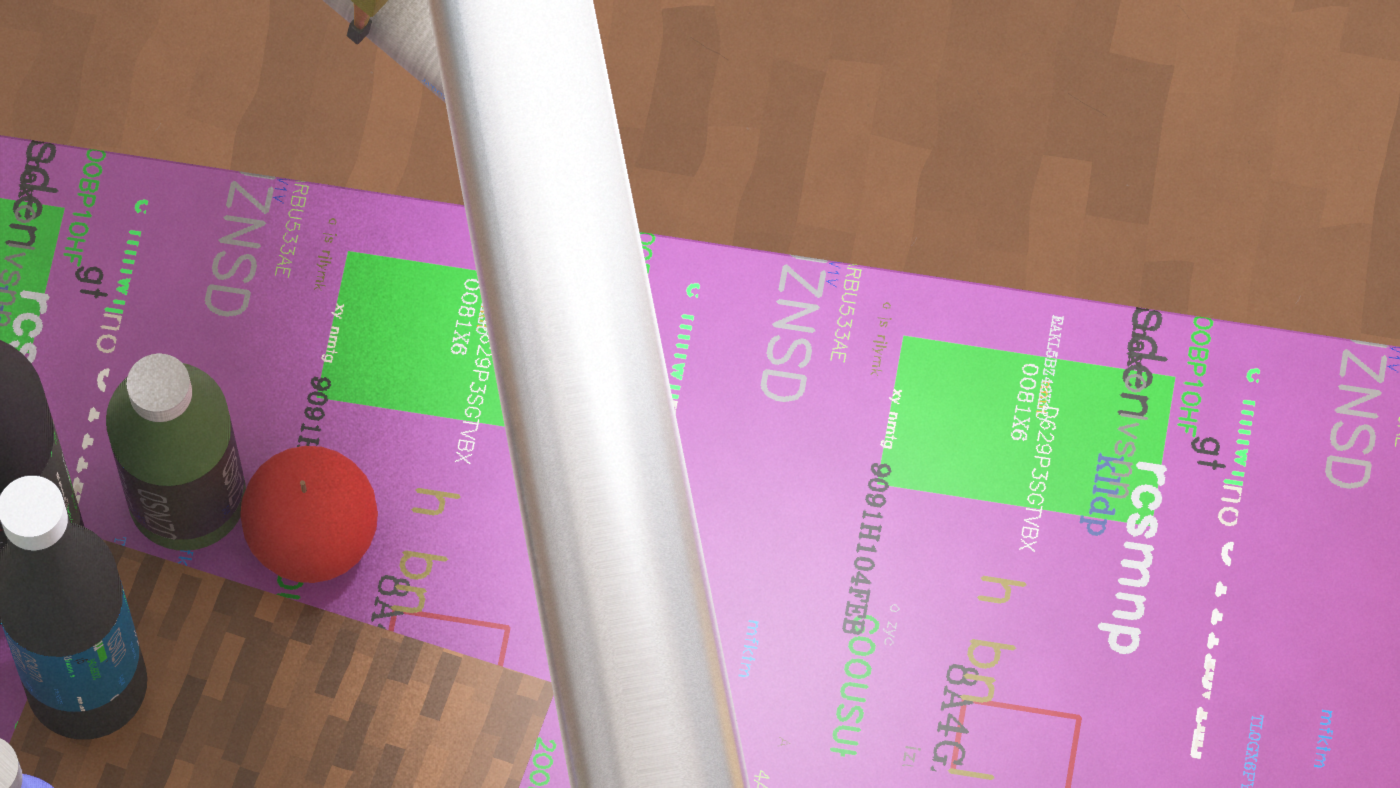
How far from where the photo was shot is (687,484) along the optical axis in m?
2.658

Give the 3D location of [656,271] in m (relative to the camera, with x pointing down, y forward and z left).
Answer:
(-0.062, 3.194, 0.022)

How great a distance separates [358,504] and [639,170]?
3.141 feet

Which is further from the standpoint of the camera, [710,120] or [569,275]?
[710,120]

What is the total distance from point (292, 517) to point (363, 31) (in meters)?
0.240

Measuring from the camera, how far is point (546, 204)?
2.703 metres

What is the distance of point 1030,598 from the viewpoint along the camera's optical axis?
10.238 feet

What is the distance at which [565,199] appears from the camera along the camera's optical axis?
8.869 ft

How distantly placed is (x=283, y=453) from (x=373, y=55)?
98.3 cm

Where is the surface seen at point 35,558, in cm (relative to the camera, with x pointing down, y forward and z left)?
(7.6, 292.1, 30.6)

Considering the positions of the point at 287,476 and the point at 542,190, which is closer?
the point at 542,190

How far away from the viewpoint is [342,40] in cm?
406.1

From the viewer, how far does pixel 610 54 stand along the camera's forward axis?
13.296ft

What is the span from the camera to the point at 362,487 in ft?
10.165

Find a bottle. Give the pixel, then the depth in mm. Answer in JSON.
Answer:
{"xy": [66, 616], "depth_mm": 2965}

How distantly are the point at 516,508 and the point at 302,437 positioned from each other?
114 mm

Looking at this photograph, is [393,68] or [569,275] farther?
[393,68]

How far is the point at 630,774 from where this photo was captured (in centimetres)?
255.1
